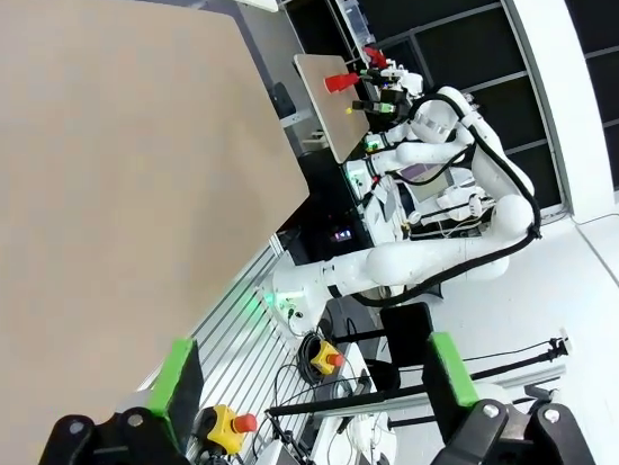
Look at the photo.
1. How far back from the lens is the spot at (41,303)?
approx. 39.0 centimeters
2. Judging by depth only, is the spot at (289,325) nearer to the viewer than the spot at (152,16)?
no
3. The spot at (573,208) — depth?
approx. 392.4 centimeters
